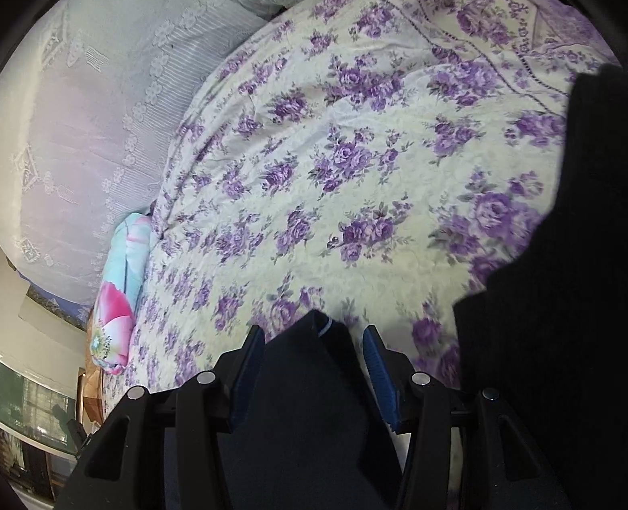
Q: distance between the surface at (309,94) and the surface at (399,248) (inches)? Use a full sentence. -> Measured in 3D, the distance from the surface at (309,94) to the surface at (399,248) is 8.2 in.
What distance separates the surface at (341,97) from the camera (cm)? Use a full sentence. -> The surface at (341,97) lies at roughly 22.3 cm from the camera.
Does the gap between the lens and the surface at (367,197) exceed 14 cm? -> Yes
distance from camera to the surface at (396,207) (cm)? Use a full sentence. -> The distance between the lens and the surface at (396,207) is 16.2 cm.
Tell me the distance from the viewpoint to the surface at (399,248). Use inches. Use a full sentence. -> Along the camera's viewing axis, the surface at (399,248) is 5.7 in out.
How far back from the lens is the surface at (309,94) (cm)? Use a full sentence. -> The camera sees the surface at (309,94) at a depth of 24.0 cm.
